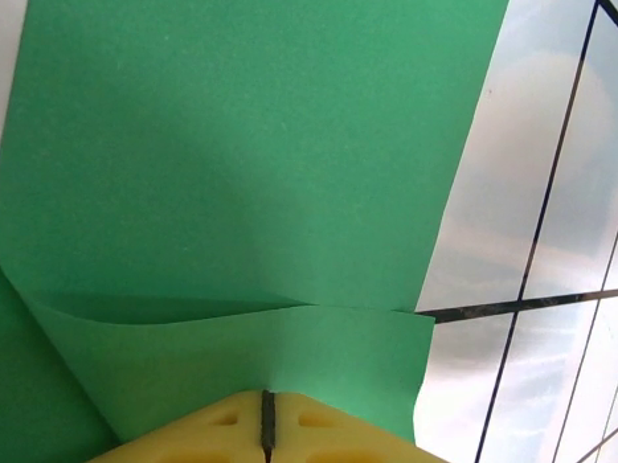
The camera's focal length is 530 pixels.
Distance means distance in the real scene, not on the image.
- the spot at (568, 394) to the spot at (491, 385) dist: 100 mm
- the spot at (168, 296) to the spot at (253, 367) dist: 23 mm
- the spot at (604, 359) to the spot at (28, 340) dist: 303 mm
